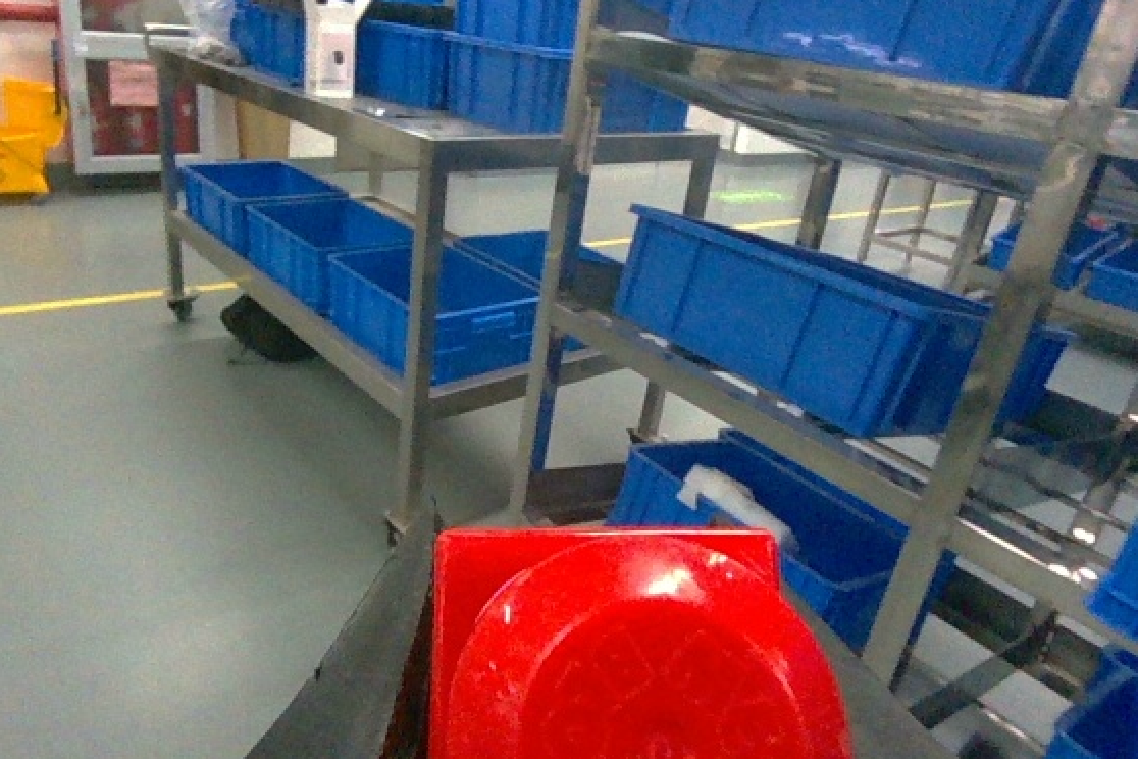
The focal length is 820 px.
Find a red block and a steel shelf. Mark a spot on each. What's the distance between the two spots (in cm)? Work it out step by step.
Red block: at (639, 688), depth ~ 6.3 cm
Steel shelf: at (1057, 229), depth ~ 74.4 cm
Difference in the image plane ~ 52.3 cm
Depth difference = 74.4 - 6.3 = 68.1 cm
Total distance = sqrt(difference in the image plane**2 + depth difference**2) = sqrt(52.3**2 + 68.1**2) = 85.9 cm
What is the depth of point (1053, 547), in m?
0.826
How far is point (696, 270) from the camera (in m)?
1.166
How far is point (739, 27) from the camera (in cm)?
103.4
